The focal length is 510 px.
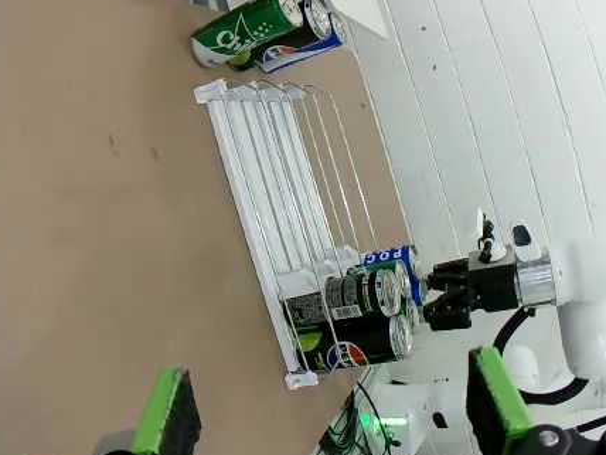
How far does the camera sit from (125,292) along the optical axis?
420 mm

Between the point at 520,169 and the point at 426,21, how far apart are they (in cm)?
58.0

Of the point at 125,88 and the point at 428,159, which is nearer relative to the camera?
the point at 125,88

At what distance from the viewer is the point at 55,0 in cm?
39.5

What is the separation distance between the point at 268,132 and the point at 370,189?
40.9cm

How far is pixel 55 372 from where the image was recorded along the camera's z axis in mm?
337

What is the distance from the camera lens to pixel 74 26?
0.415 m

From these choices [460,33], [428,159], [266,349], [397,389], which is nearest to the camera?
[266,349]

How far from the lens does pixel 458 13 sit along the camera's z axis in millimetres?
1525

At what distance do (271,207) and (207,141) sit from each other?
0.432 ft

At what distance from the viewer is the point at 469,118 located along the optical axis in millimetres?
1595

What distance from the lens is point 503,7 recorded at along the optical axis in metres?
1.457

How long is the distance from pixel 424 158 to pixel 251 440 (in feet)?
4.407

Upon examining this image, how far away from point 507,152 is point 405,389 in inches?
33.91

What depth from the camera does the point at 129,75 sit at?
1.550 feet

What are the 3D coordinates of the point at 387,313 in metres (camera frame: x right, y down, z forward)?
(0.093, 0.097, 0.562)

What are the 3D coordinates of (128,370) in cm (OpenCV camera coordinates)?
(-14.6, 11.9, 40.0)

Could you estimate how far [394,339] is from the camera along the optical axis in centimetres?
56.7

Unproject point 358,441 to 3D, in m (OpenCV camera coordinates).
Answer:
(0.118, 0.479, 1.077)

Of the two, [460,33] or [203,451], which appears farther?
[460,33]

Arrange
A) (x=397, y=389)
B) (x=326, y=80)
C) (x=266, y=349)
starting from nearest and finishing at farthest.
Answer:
(x=266, y=349) < (x=326, y=80) < (x=397, y=389)

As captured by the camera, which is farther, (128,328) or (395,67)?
(395,67)

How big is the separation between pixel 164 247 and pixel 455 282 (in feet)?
1.413
